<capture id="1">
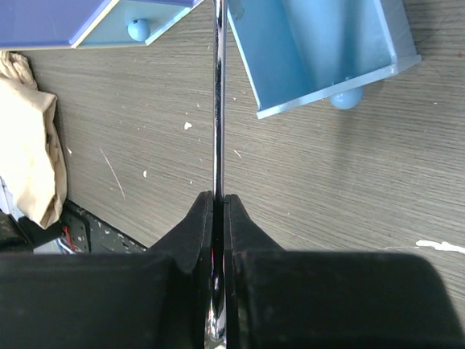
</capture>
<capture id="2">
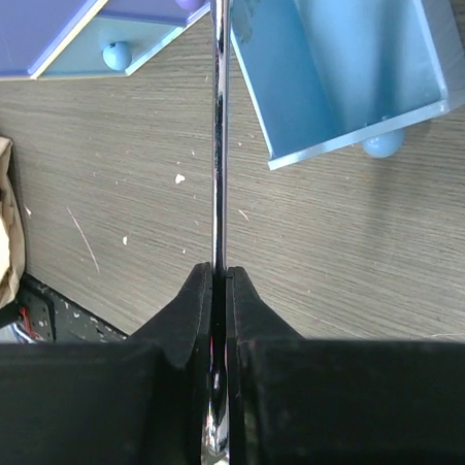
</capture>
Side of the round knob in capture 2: left.
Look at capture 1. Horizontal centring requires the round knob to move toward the right.
